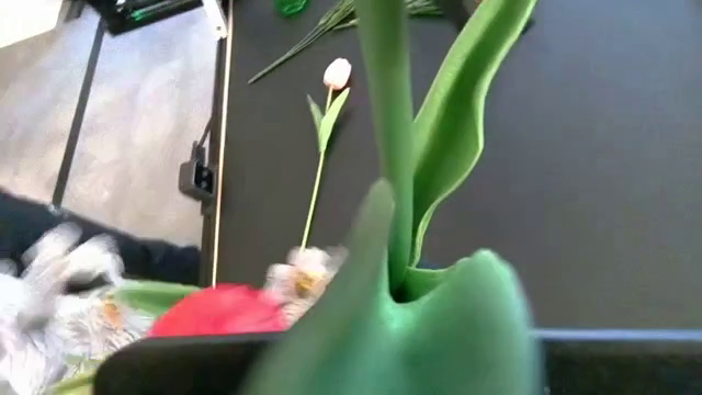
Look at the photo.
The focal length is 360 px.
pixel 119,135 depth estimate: 190.3 cm
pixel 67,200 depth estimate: 181.4 cm
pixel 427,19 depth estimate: 55.4 cm
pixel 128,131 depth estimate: 189.5 cm
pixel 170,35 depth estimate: 213.0 cm
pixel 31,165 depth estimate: 199.3 cm
